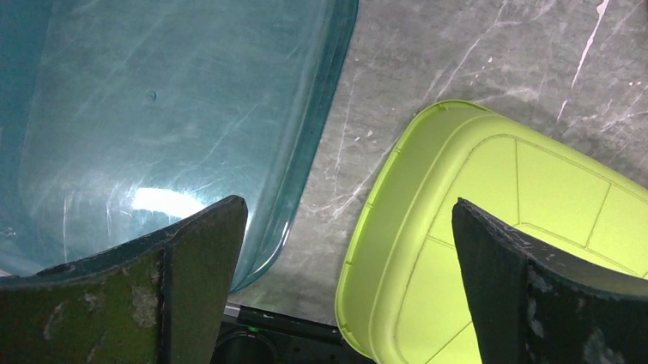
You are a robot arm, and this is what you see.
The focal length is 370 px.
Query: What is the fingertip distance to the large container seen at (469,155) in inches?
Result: 7.2
